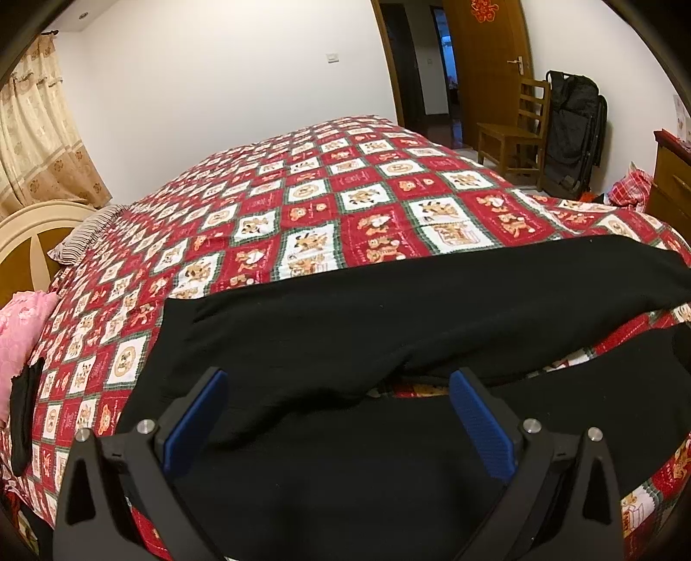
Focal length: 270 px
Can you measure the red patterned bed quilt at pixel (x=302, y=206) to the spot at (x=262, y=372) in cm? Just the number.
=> 30.9
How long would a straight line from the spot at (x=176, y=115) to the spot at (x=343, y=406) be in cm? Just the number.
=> 222.4
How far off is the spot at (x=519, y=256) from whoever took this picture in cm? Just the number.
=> 23.3
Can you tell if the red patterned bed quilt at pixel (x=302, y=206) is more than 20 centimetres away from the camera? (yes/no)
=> yes
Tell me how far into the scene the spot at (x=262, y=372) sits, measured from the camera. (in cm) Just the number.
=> 22.1
